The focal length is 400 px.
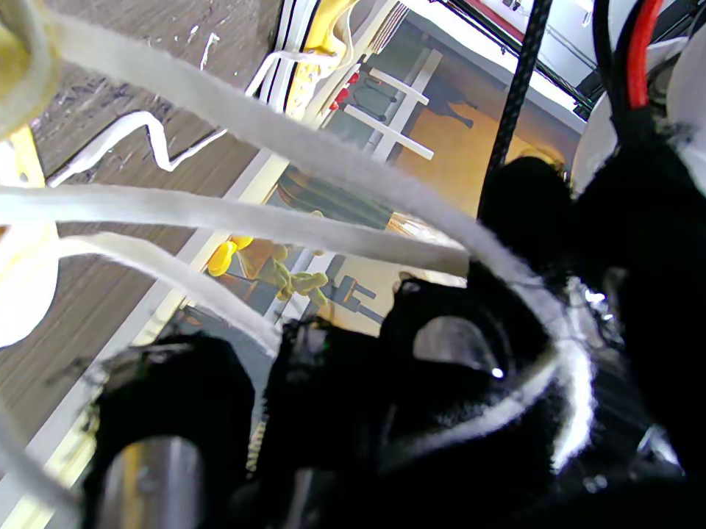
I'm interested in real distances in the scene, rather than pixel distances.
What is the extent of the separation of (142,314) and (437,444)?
1.539 ft

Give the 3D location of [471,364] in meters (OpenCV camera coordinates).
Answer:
(0.020, 0.017, 0.068)

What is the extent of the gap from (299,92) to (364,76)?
30.0 cm

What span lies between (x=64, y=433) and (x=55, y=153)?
337mm

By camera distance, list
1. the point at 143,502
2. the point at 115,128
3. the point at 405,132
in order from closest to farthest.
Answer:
the point at 143,502 < the point at 115,128 < the point at 405,132

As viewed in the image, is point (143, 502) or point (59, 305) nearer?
point (143, 502)

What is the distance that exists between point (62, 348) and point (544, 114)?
869 mm

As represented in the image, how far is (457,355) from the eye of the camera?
0.224ft

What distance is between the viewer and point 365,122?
68.2 cm

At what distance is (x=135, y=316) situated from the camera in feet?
1.484

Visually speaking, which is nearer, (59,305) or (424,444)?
(424,444)

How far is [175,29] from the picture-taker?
0.793 ft

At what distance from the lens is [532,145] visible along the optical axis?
780 mm

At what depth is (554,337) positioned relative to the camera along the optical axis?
0.076 meters

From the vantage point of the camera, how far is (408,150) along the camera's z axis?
693mm

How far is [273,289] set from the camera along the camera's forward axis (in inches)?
21.28

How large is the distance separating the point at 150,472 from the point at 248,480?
0.60 inches

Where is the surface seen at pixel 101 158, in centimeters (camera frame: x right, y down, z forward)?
(-15.4, -6.5, 24.0)

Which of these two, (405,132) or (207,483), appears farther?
(405,132)

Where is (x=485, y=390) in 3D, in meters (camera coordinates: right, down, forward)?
(0.022, 0.021, 0.067)

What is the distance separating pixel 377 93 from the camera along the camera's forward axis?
705mm

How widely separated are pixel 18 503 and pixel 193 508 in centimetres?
47.4

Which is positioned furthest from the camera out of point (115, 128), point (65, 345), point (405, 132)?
point (405, 132)
